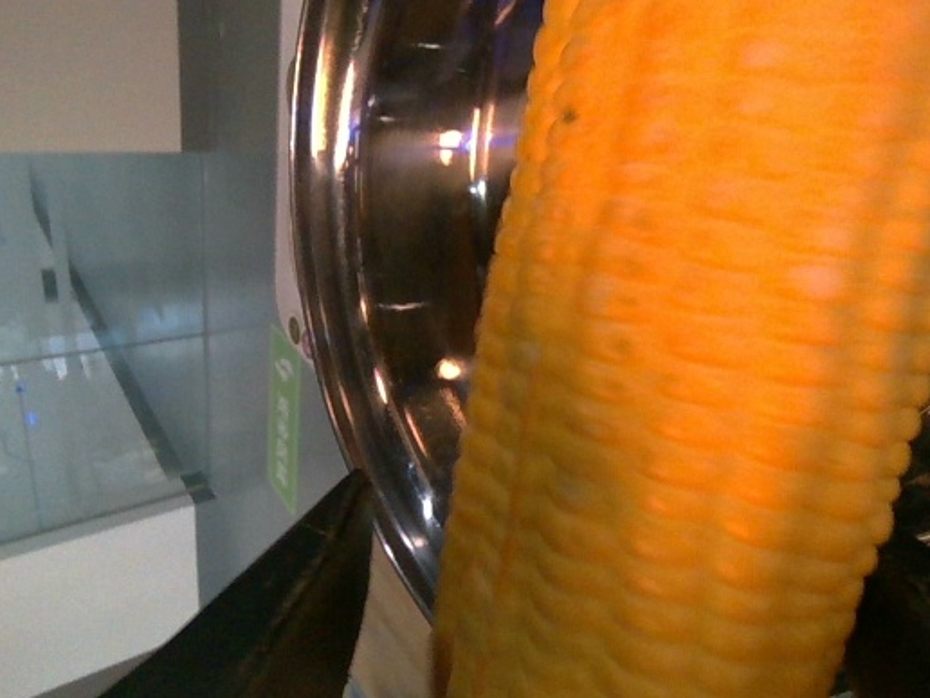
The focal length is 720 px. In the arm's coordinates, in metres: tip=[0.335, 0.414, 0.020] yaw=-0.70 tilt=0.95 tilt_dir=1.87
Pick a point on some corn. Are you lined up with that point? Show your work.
Corn: at (727, 330)
Spot straight below the gripper: (582, 499)
Offset right in the picture: about 0.031 m
Offset up in the picture: about 0.026 m
Picture right, in the arm's axes = (cos(yaw), sin(yaw)) = (cos(-0.70), sin(-0.70)) = (0.765, -0.644)
Picture up, in the arm's axes = (-sin(yaw), cos(yaw)) = (0.644, 0.765)
Move = offset right * picture right + offset up * picture up = 0.031 * (0.765, -0.644) + 0.026 * (0.644, 0.765) = (0.040, 0.000) m
Target = tip + move = (0.335, 0.414) + (0.040, 0.000) = (0.375, 0.414) m
Distance to move = sqrt(0.040^2 + 0.000^2) = 0.040 m
Lined up (within 0.02 m)? 0.040 >= 0.02, so no
